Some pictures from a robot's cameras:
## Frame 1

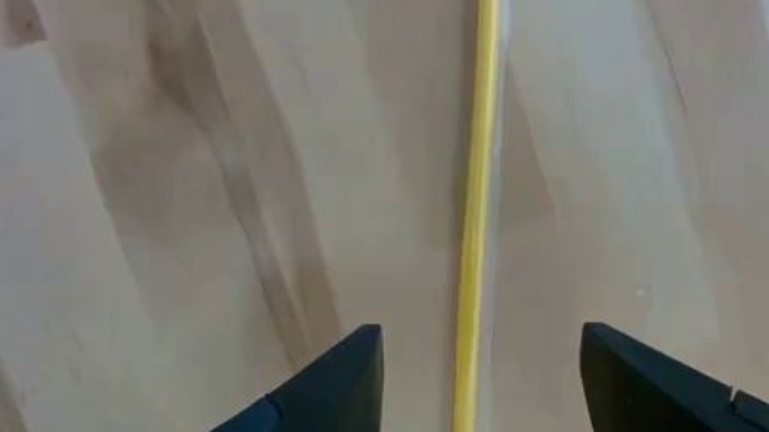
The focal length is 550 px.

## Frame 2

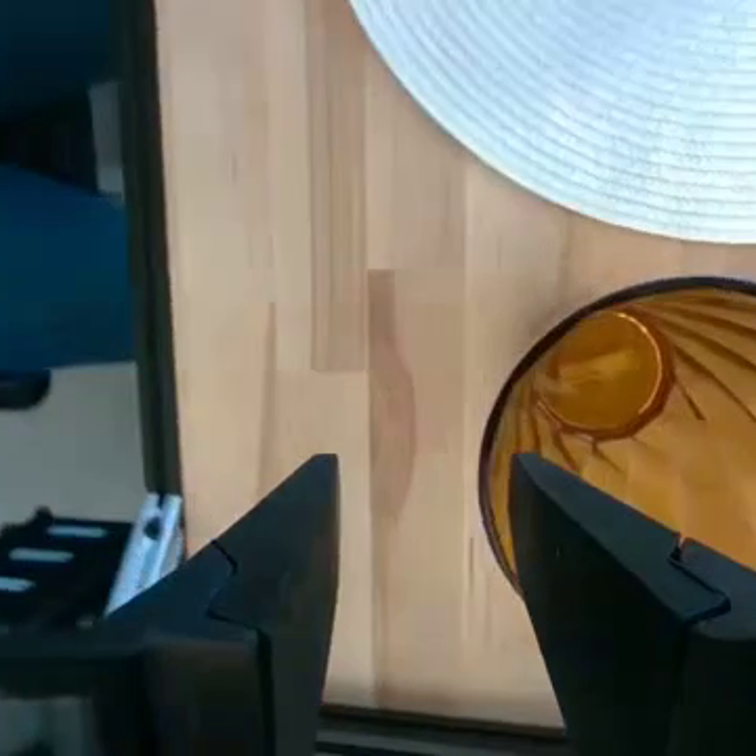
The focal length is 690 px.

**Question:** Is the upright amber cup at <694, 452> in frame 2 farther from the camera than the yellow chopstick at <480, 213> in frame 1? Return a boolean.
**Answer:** True

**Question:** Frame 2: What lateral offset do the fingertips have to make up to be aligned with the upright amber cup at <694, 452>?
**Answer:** Right by 12.8 centimetres.

